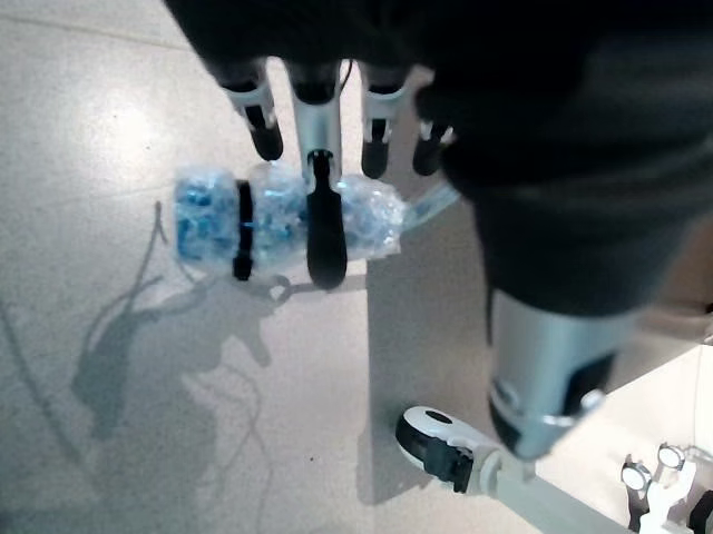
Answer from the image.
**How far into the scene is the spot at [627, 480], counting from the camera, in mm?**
around 1039 mm

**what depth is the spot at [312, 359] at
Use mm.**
around 487 mm

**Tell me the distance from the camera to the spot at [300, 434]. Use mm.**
around 486 mm

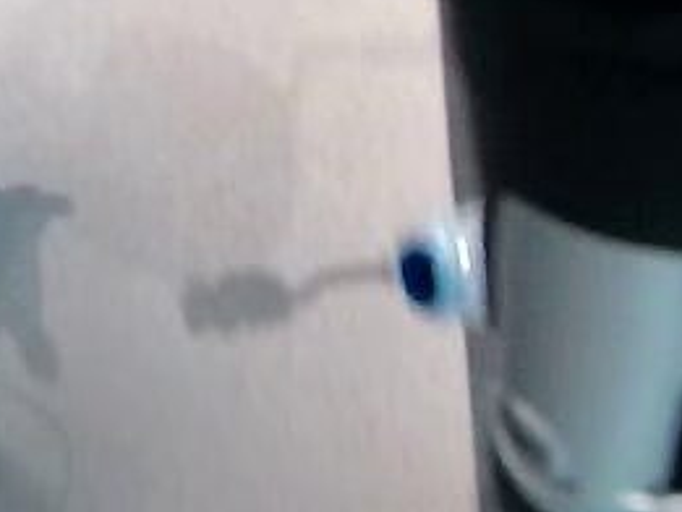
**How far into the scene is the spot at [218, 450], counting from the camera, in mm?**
around 596 mm

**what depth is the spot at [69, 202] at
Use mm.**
around 526 mm

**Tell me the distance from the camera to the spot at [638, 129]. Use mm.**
around 131 mm

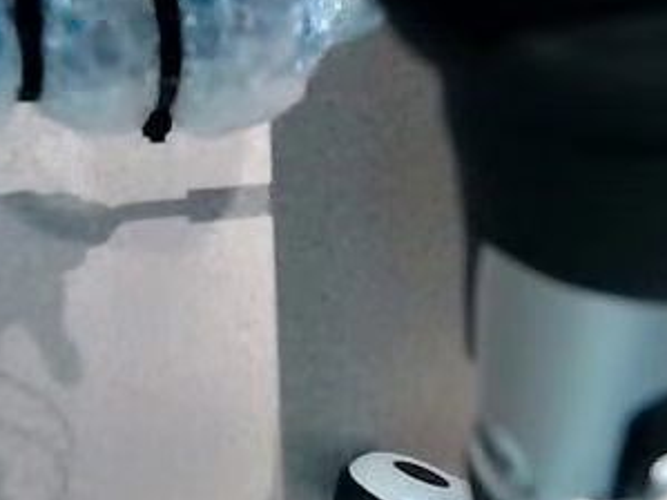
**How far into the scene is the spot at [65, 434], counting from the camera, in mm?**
around 440 mm

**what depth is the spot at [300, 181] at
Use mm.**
around 528 mm

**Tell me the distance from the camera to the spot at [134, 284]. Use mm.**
around 458 mm

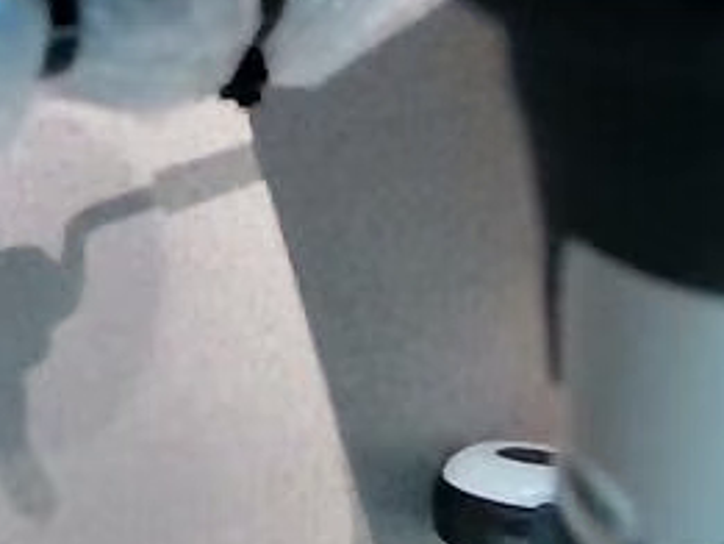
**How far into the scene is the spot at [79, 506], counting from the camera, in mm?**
around 414 mm

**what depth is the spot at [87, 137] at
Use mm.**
around 421 mm

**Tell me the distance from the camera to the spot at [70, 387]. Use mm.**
around 413 mm

